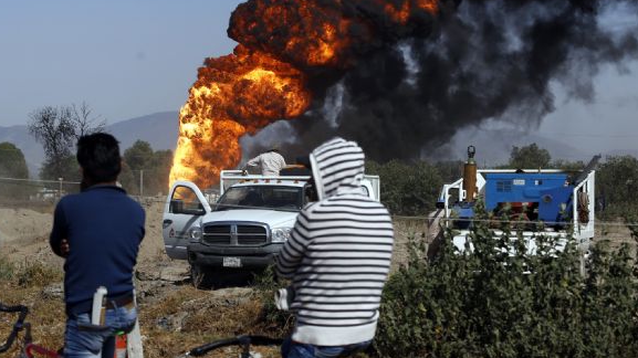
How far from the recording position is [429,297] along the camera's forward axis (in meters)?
8.74

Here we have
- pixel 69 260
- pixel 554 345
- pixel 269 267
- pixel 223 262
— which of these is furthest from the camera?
pixel 223 262

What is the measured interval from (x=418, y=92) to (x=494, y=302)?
92.6 feet

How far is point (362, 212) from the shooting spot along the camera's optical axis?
16.4 feet

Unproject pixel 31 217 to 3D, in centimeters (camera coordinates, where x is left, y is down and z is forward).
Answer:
(1305, 174, 4542)

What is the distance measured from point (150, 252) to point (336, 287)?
25.3 m

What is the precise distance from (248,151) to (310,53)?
17.7 ft

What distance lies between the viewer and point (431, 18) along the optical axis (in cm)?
3350

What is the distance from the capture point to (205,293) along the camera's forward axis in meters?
14.7

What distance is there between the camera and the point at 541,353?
7884 mm

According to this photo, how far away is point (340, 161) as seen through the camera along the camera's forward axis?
5006 millimetres

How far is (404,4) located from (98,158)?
28627 millimetres

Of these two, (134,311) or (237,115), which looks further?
(237,115)

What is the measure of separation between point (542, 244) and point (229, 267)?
27.9ft

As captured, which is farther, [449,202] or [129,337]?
[449,202]

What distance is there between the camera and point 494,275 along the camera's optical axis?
8367 mm

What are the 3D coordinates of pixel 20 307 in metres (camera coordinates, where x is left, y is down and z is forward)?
(1.82, 0.79, 6.11)

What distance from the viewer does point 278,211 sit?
16.9 metres

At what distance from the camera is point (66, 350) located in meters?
5.64

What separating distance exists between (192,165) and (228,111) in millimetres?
2260

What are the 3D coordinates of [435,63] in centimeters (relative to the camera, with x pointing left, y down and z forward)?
(-406, -404, 3543)

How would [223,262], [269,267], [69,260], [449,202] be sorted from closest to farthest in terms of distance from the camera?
[69,260] < [269,267] < [223,262] < [449,202]

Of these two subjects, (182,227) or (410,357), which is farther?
(182,227)
